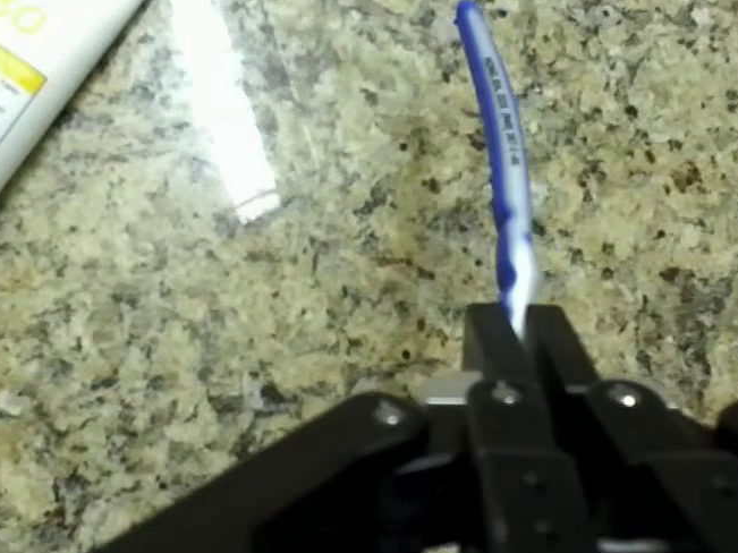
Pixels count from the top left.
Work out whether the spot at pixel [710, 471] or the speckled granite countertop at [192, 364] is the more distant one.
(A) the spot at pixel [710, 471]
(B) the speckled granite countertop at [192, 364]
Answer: B
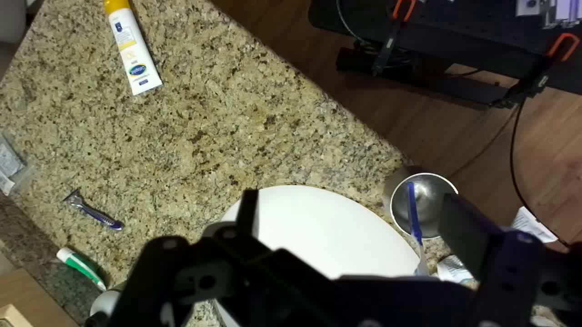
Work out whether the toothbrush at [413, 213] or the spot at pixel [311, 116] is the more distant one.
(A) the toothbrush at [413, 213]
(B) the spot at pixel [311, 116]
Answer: B
